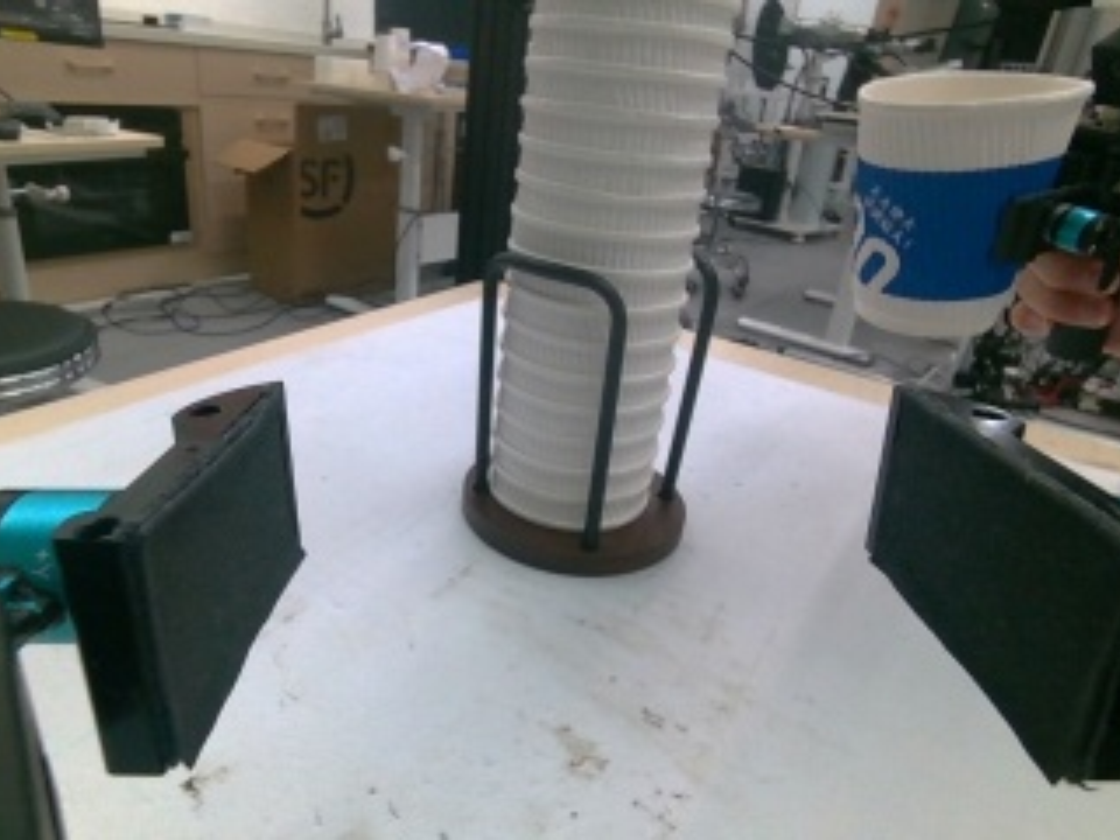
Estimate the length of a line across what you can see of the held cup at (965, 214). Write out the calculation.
True size ≈ 11.1 cm
Edge pixels: (957, 341), (976, 72)
Size in pixels = sqrt((976 - 957)^2 + (341 - 72)^2) = 270 px
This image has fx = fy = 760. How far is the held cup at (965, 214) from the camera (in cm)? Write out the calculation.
Depth = focal length * true size / size in pixels = 760 * 11.1 / 270 = 31.2 cm
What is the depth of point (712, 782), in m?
0.236
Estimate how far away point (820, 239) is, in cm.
443.8
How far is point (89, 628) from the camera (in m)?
0.065
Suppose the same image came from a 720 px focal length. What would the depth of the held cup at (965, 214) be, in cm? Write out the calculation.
Depth = focal length * true size / size in pixels = 720 * 11.1 / 270 = 29.6 cm
